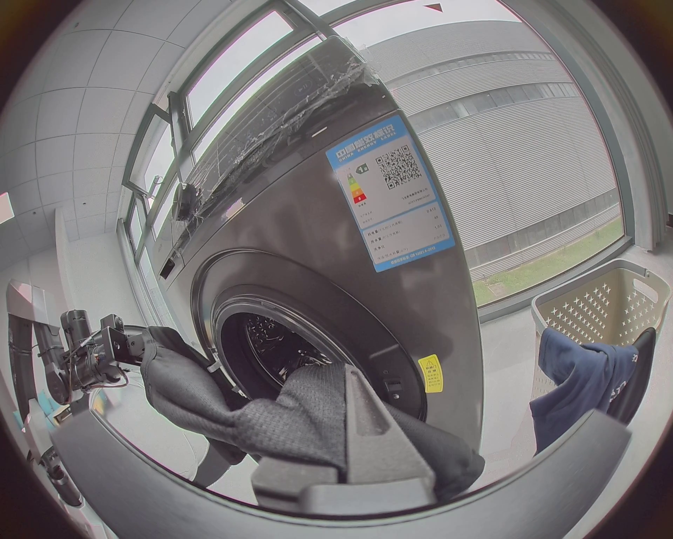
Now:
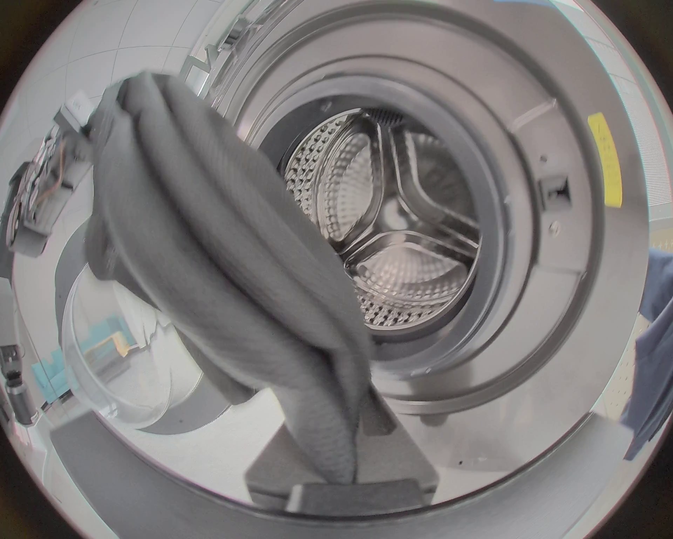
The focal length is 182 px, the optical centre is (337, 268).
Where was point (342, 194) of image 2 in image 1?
hidden
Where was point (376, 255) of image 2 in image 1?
hidden
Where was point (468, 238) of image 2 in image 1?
hidden
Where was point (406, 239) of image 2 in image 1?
hidden
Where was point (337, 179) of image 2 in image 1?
hidden
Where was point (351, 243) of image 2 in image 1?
hidden
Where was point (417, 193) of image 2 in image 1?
hidden
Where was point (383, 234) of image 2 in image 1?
hidden
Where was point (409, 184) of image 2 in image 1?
hidden
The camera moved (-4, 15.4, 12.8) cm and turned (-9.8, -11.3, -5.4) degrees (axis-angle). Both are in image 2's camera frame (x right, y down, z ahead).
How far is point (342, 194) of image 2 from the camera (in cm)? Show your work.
Same point in image 1: hidden, so can't triangulate
Depth ≈ 46.8 cm
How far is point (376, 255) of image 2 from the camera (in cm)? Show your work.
Same point in image 1: hidden, so can't triangulate
Depth ≈ 47.9 cm
